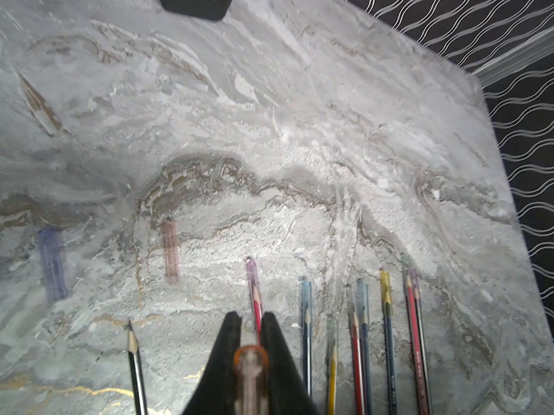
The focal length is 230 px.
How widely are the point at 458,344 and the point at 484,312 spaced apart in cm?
9.4

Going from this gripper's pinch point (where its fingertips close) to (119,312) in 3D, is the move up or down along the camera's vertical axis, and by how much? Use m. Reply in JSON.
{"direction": "down", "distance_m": 0.026}

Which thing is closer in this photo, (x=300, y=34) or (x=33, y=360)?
(x=33, y=360)

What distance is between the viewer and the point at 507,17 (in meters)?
0.512

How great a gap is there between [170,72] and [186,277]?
18.3 cm

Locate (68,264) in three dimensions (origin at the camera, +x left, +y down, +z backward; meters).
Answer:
(0.147, 0.038, -0.150)

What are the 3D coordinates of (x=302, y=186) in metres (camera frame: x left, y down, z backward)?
(-0.027, -0.023, -0.271)

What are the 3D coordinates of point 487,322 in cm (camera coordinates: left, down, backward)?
(-32.4, 16.7, -40.9)

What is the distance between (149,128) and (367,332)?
0.972 ft

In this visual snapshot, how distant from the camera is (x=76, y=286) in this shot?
0.151 metres

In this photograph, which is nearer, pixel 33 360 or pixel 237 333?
pixel 237 333

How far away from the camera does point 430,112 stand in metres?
0.464

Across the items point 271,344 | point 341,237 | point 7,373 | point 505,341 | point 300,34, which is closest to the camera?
point 271,344

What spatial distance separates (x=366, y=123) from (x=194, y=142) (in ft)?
0.860

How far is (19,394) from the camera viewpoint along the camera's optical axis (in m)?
0.129

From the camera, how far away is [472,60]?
2.009 feet

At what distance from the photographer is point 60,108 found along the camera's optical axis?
0.161 metres

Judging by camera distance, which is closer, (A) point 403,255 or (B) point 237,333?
(B) point 237,333

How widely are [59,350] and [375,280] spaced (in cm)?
30.6

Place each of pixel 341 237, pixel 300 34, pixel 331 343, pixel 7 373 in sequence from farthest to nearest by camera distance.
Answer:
pixel 300 34 > pixel 341 237 > pixel 331 343 > pixel 7 373

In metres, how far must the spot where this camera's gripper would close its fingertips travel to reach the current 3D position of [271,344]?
0.023

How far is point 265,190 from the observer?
24.5cm

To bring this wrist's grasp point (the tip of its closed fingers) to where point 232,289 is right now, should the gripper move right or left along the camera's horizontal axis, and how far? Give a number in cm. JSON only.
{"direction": "left", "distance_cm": 3.1}

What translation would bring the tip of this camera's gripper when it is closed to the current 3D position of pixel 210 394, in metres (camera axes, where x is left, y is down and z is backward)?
(0.006, -0.002, 0.038)

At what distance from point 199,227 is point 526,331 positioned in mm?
591

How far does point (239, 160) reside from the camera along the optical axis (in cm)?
23.5

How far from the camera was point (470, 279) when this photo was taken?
0.410 m
